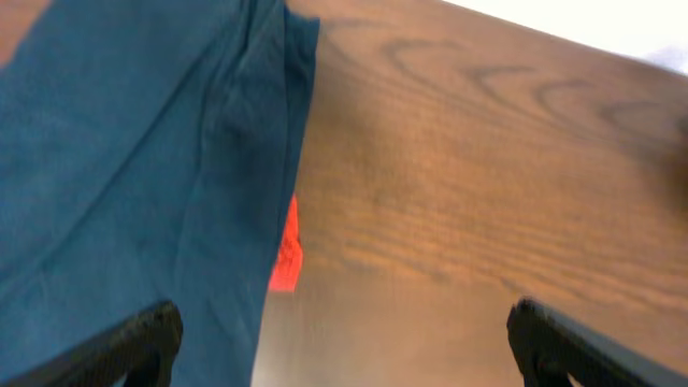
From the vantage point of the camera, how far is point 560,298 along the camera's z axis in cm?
38.0

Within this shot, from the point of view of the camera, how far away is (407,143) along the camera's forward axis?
0.382 meters

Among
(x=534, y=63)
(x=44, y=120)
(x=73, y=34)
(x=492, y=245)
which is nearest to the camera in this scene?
(x=44, y=120)

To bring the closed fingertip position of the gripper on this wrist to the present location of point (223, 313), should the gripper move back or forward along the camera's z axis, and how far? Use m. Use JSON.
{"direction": "forward", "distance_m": 0.187}

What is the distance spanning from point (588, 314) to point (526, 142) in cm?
20.6

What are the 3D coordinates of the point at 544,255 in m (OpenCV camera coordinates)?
(0.221, 0.068, 0.388)

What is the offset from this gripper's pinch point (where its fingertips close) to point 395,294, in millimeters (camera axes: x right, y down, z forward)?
(47, 63, 242)

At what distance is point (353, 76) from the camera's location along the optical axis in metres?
0.386

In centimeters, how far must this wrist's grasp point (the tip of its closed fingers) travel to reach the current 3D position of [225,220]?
22.1

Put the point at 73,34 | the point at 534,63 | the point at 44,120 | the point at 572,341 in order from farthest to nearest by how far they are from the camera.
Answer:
1. the point at 534,63
2. the point at 73,34
3. the point at 44,120
4. the point at 572,341

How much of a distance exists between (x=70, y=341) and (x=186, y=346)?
78 mm

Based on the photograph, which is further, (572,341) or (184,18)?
(184,18)

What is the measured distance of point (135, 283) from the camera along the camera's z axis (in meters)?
0.264

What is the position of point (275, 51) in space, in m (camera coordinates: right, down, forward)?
(-0.067, -0.135, 0.328)

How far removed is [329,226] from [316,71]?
0.168 metres

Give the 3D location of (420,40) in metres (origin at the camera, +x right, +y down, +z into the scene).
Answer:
(0.089, -0.186, 0.421)

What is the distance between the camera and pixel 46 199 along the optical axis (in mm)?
246

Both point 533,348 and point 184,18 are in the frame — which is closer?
point 533,348

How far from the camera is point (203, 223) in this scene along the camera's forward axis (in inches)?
11.29

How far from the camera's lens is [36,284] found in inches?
9.64

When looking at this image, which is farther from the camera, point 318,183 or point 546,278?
point 546,278

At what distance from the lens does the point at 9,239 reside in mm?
236

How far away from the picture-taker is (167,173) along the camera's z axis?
0.919 ft

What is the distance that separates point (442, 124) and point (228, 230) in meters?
0.259

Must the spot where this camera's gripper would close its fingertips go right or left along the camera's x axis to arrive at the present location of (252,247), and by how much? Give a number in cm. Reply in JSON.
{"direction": "left", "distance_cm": 7.9}

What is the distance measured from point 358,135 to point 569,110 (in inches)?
11.58

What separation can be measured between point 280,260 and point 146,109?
16.4 centimetres
